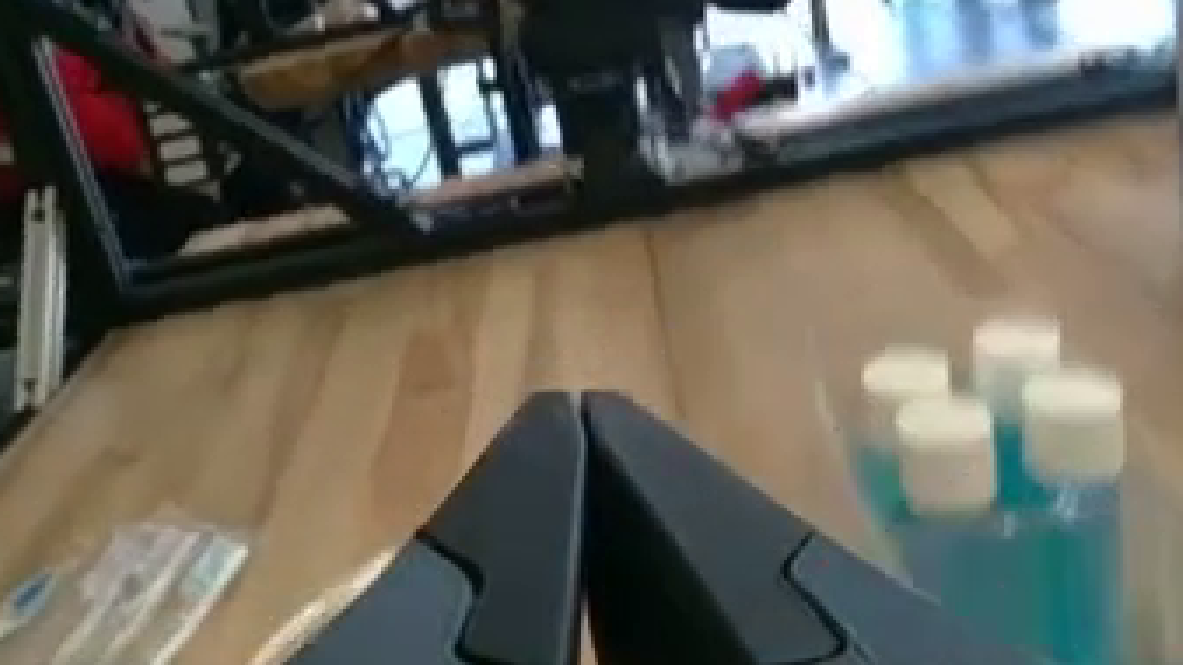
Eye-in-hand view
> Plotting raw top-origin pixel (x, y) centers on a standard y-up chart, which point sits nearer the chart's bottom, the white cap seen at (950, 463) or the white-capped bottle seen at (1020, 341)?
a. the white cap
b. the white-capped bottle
b.
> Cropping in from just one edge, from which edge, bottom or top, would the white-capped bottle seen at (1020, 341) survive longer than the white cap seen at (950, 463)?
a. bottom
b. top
a.
